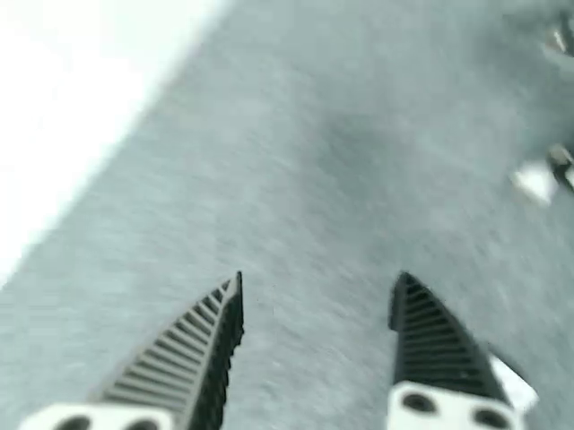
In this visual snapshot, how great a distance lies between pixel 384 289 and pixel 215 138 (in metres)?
0.182

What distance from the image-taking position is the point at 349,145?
0.302 m

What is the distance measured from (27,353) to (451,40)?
44.0cm

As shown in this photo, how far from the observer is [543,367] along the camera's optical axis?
26.7cm

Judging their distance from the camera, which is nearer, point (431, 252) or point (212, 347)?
point (212, 347)

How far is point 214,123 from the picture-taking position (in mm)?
343

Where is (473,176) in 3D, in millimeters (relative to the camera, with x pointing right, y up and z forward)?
(135, 25, 283)

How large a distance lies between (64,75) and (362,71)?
0.867ft

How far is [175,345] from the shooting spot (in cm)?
9.4

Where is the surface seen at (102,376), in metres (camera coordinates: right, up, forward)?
(-0.154, -0.144, 0.357)

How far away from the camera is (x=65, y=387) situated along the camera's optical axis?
0.363 metres

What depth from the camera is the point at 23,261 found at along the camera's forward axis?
14.96 inches

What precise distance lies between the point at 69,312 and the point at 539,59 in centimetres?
42.4

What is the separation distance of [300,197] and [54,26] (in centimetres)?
27.1

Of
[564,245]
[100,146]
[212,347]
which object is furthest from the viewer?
[100,146]

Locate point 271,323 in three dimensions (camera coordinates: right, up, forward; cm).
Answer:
(-0.6, -8.6, 31.2)

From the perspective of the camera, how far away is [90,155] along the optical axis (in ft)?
1.230

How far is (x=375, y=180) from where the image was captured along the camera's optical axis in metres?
0.296

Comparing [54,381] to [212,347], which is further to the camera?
[54,381]

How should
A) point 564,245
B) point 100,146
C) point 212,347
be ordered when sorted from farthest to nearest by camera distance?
point 100,146
point 564,245
point 212,347

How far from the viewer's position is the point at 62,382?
364 millimetres

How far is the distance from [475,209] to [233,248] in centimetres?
18.0

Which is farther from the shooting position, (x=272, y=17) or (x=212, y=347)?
(x=272, y=17)
